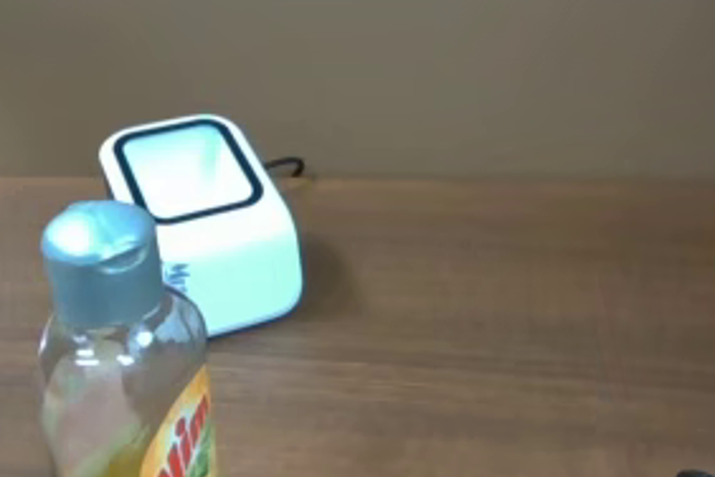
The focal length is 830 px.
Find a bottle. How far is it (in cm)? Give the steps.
Pixel: (128, 414)
Opposite edges: (48, 447), (213, 424)
Span in pixels = √((213 − 48)² + (447 − 424)²) = 167 px
Physical span ≈ 4.8 cm
Distance from the camera = focal length × physical span / span in pixels = 830 × 4.8 / 167 = 23.9 cm
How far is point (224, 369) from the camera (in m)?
0.432
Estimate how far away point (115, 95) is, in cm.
64.1
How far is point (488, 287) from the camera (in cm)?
48.3
